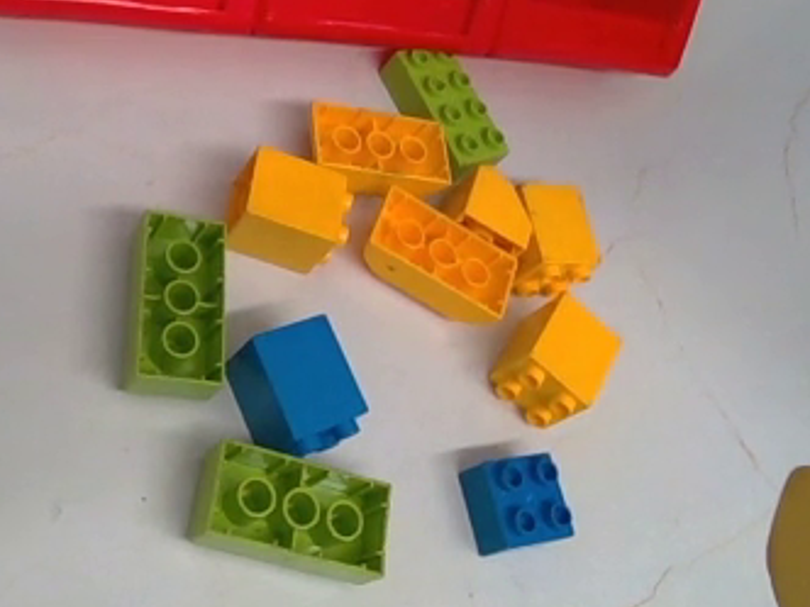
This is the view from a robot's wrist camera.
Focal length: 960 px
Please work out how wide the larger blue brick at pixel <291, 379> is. about 0.043 metres
